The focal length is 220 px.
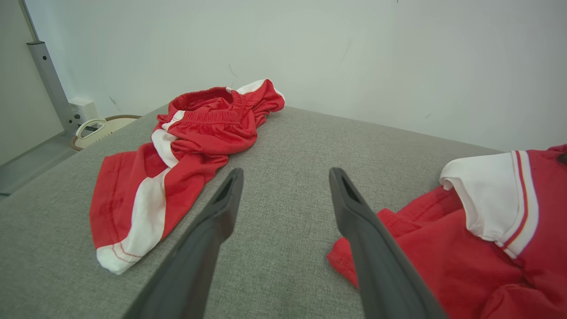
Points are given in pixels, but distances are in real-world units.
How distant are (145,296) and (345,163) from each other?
259 millimetres

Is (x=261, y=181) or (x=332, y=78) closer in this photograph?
(x=261, y=181)

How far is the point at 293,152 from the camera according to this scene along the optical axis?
292 mm

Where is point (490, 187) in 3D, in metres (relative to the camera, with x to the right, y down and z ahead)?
(0.200, 0.033, 0.199)

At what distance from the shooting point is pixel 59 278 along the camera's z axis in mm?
153

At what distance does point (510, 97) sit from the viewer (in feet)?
1.672

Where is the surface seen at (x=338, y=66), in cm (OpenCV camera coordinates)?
(14.7, -22.3, 55.4)

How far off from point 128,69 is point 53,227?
0.637 metres

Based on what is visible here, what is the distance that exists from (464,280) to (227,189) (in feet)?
0.624

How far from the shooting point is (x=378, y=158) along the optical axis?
30.2 centimetres

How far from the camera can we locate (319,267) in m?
0.174

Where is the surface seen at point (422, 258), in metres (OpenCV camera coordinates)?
(0.113, 0.084, 0.168)

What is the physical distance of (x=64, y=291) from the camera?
0.147m

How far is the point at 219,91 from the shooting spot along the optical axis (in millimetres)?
364

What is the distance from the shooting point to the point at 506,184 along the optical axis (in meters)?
0.198

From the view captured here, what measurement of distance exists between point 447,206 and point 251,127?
0.823ft

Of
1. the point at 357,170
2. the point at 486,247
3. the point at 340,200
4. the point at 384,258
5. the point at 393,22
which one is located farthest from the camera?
the point at 393,22

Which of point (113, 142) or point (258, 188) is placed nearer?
point (258, 188)

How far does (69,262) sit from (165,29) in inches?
24.48

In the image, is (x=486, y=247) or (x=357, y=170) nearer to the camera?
(x=486, y=247)

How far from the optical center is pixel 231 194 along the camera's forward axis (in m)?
0.091

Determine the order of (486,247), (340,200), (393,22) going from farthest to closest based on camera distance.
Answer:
(393,22) → (486,247) → (340,200)

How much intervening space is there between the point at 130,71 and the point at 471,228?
2.815 feet
